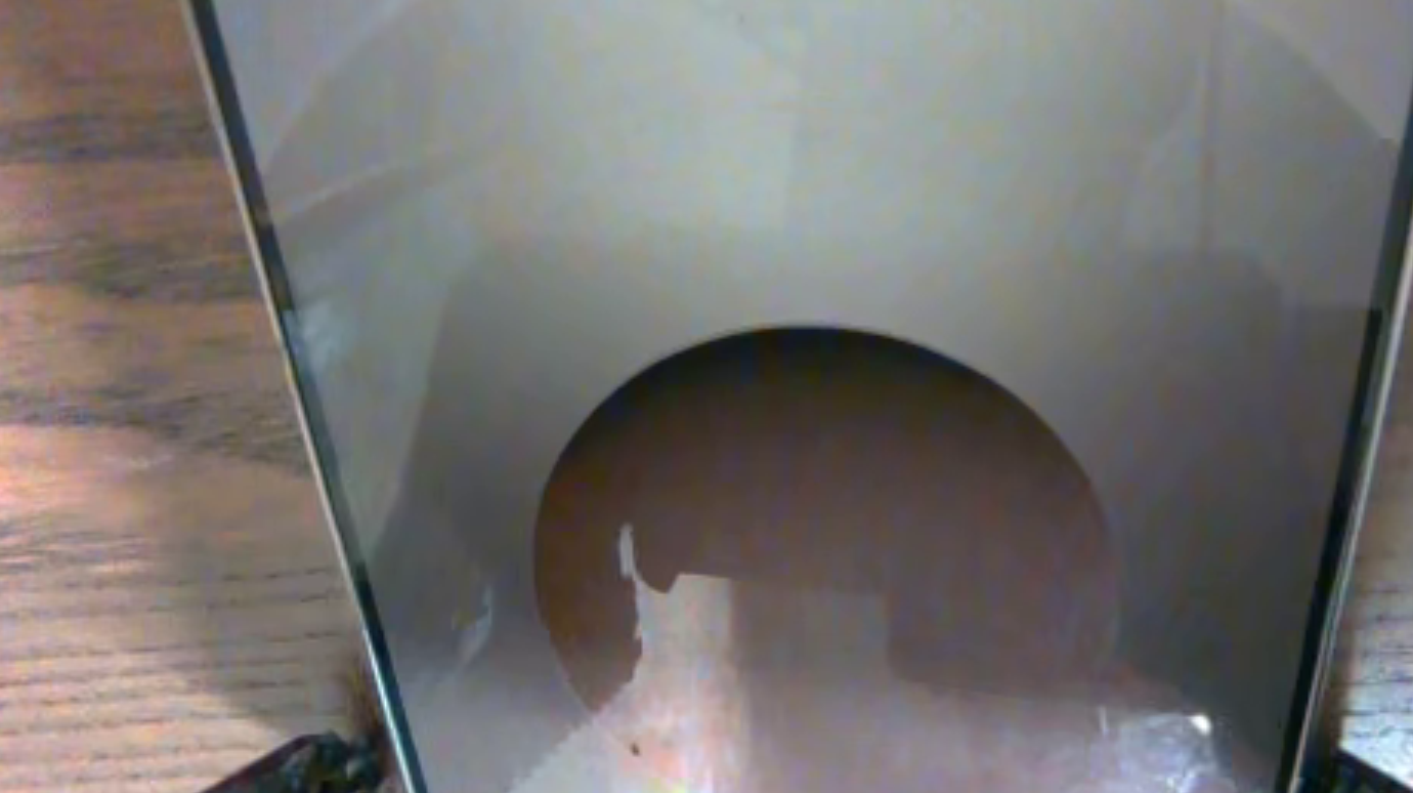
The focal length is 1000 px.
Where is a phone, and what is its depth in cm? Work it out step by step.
Position in the image: (840, 508)
Edge pixels: (308, 445), (1371, 445)
Apparent size = 1371 − 308 = 1063 px
Physical size ≈ 8.6 cm
Depth = focal length × physical size ÷ apparent size = 1000 × 8.6 ÷ 1063 = 8.1 cm
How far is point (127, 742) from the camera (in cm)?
10.1
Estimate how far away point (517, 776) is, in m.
0.096
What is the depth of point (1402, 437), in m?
0.079
